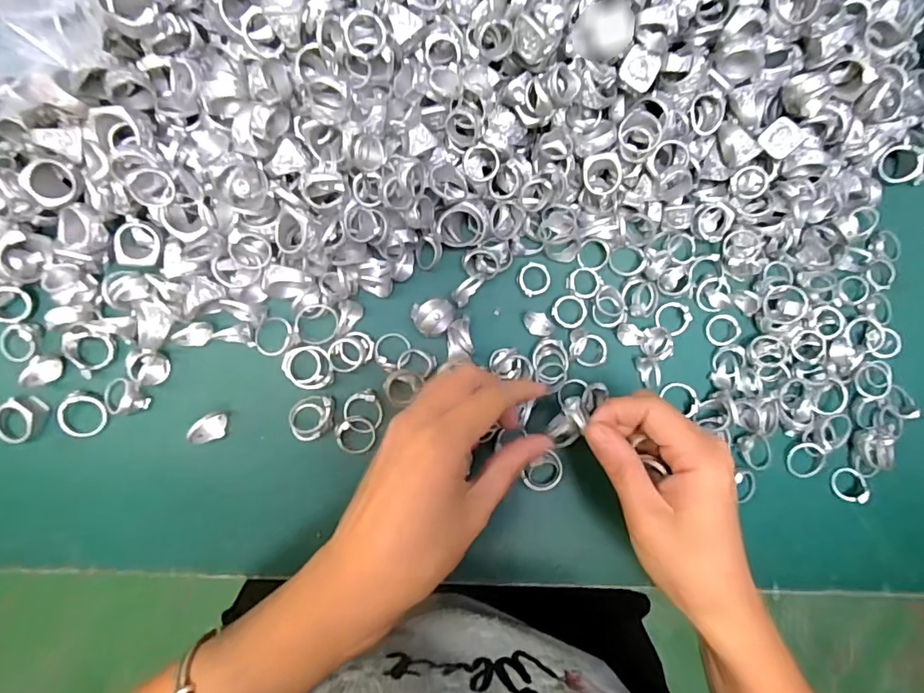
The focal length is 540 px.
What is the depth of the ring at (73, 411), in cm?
30.6
